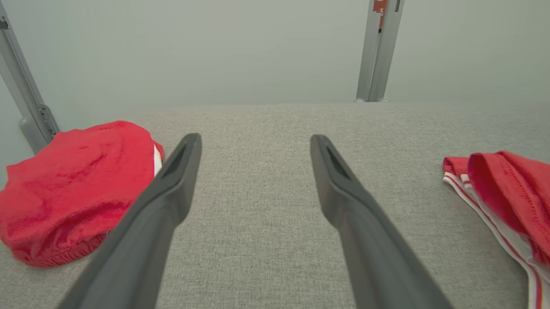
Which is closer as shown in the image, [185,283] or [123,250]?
[123,250]

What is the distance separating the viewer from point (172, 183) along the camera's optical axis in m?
0.08

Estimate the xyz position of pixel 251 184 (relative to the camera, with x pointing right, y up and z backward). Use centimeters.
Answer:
(-2.5, -3.1, -28.5)

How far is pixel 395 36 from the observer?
68.0cm

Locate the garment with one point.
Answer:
(90,182)

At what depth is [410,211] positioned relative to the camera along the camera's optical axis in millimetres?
258

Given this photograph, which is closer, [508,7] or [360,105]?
[360,105]

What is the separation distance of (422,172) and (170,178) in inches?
11.23

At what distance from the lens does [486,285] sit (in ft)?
0.68

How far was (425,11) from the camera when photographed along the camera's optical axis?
645 mm

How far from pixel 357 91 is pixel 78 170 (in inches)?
27.22

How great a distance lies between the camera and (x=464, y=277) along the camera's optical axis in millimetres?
212

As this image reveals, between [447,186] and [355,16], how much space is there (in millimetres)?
517

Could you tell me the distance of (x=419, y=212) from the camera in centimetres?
25.7

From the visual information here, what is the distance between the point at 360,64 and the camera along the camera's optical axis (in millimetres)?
720

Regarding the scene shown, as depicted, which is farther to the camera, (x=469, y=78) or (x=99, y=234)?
(x=469, y=78)

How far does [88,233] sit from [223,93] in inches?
23.72

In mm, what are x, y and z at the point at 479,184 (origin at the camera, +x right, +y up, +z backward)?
(174, -25, -249)
